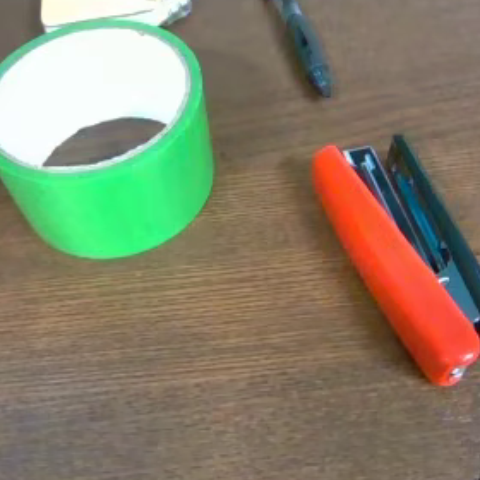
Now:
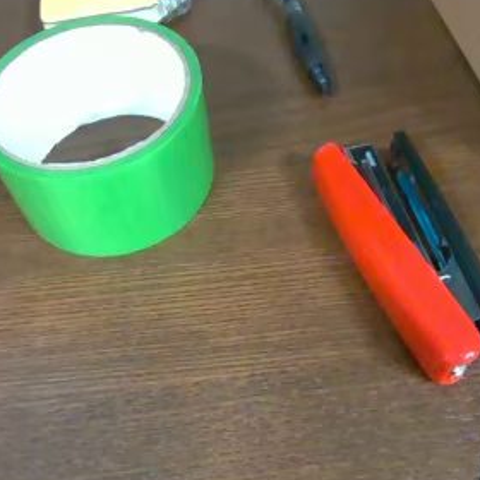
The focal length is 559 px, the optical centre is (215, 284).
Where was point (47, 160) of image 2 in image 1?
[48, 163]
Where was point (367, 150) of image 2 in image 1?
[366, 152]
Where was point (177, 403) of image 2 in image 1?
[177, 405]
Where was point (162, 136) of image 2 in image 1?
[162, 139]
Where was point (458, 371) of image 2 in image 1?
[457, 372]
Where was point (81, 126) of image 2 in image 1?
[82, 128]
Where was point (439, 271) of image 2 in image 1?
[438, 274]
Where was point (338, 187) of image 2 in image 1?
[338, 190]
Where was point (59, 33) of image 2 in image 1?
[60, 36]
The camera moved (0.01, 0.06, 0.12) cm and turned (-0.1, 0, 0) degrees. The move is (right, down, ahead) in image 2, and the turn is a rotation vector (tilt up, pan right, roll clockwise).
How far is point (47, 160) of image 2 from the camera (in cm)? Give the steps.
In image 1: (48, 163)
Lens distortion: small
Without the rotation = (48, 163) rotated by (0.1, 0, 0) degrees = (48, 162)
Shift in y = 162 − 160 = 2 px, too small to triangulate
Estimated depth ≈ 26.1 cm
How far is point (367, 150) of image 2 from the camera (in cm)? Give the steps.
In image 1: (366, 152)
Lens distortion: small
Without the rotation = (366, 152) rotated by (0.1, 0, 0) degrees = (366, 151)
Shift in x = 366 − 367 = -1 px, too small to triangulate
Estimated depth ≈ 22.7 cm
